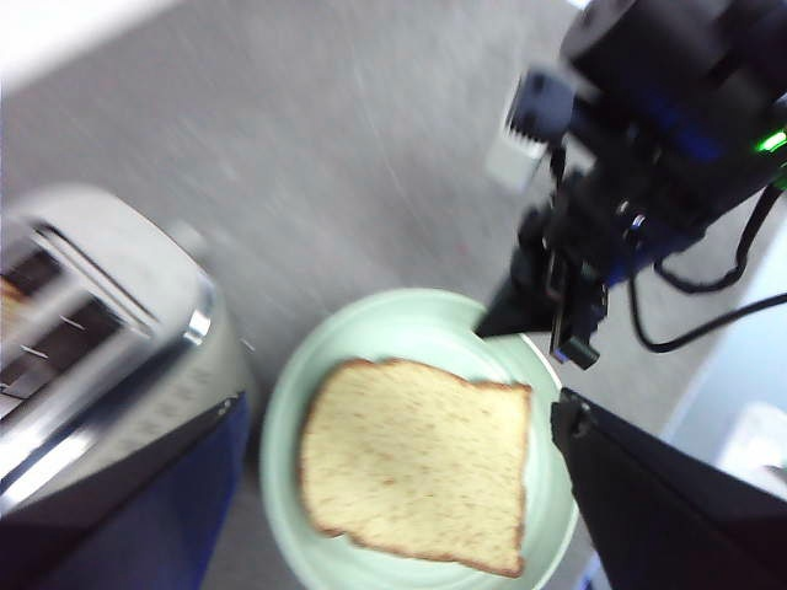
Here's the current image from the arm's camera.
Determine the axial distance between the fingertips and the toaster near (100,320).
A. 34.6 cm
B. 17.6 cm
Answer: B
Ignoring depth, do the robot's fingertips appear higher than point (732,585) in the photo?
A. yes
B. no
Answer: A
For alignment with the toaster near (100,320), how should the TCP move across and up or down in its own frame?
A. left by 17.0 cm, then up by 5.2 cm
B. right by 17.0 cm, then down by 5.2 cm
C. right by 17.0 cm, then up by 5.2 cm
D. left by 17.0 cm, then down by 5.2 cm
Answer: D
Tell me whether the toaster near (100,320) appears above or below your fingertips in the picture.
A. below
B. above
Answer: B
